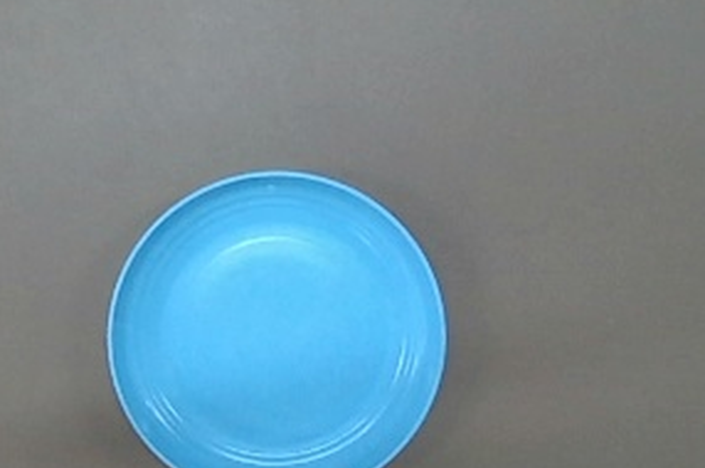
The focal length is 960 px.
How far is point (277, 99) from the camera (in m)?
0.567
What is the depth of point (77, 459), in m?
0.591
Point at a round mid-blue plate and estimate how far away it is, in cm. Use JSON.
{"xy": [274, 321], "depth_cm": 57.5}
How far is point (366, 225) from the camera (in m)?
0.559
